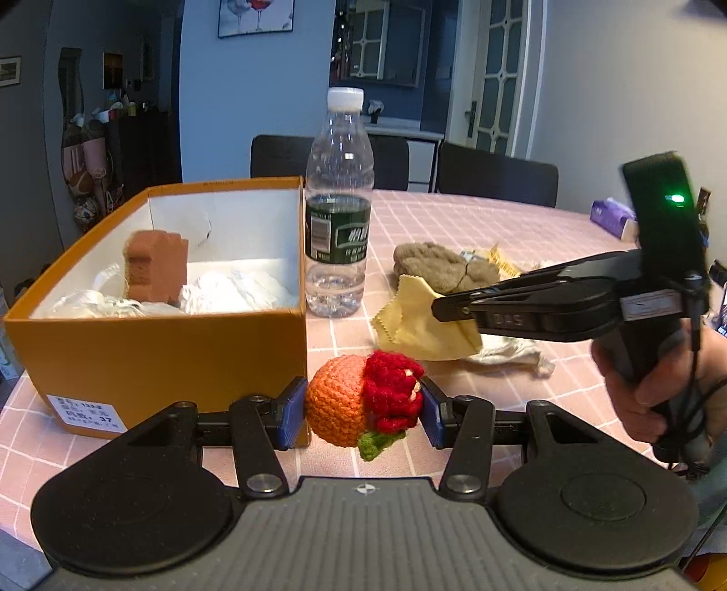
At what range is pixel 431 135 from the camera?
2063 mm

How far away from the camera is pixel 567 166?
106.3 centimetres

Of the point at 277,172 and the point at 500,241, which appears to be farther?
the point at 277,172

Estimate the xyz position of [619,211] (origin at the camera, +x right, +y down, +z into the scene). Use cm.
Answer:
(75.0, -27.6, 76.8)

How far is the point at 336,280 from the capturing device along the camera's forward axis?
329mm

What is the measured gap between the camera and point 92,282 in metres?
0.237

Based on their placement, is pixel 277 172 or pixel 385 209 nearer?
pixel 385 209

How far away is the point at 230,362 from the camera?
0.167 m

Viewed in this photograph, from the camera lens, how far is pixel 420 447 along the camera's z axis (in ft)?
0.764

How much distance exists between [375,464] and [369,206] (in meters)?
0.224

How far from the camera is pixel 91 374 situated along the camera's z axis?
0.154m

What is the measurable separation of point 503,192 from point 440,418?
0.975m

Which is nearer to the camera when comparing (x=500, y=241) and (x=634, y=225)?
(x=500, y=241)

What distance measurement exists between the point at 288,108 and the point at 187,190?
1686mm

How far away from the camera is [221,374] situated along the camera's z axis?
0.563 ft

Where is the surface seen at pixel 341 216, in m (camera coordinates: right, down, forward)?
(-0.022, -0.078, 0.292)

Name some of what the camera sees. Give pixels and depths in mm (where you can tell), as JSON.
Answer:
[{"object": "purple tissue pack", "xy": [611, 216], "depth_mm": 788}, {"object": "water bottle", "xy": [338, 205]}, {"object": "brown sponge", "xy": [155, 271], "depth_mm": 258}, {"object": "orange box", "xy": [159, 349], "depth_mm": 153}, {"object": "white cloth", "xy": [513, 357], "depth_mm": 299}]

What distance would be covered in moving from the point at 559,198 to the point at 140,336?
1.409 meters
